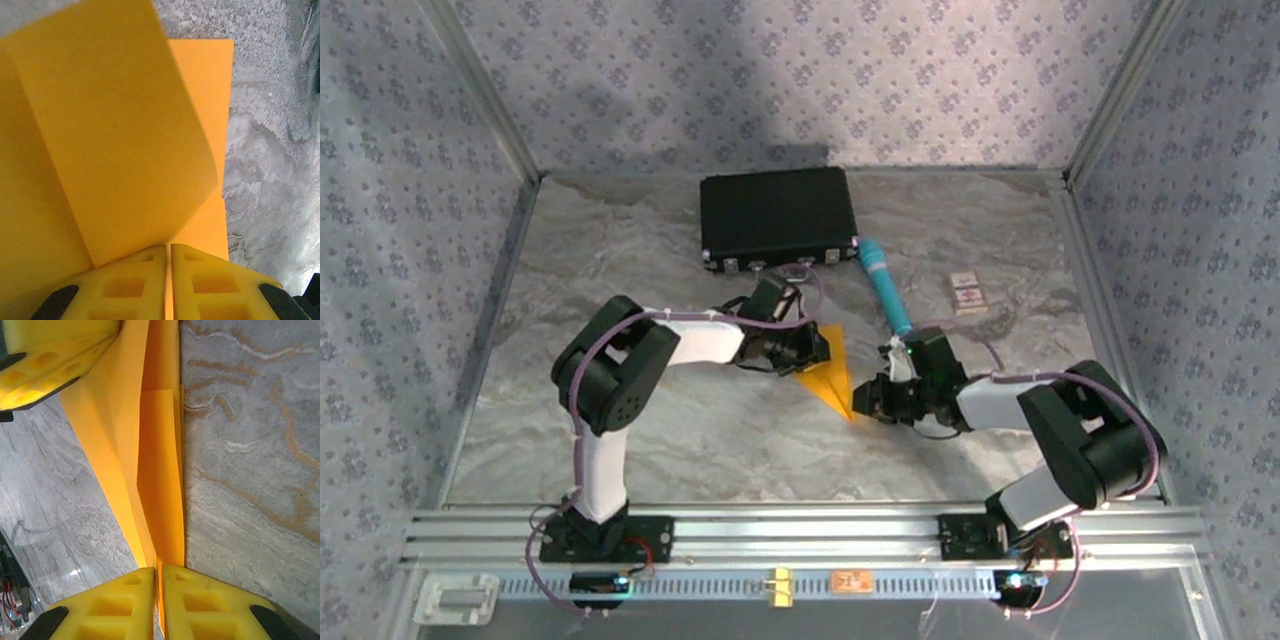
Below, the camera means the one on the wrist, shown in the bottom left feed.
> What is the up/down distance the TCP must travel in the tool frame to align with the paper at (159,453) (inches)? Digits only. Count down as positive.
-1.7
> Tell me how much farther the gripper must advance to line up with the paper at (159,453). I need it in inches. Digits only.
0.6
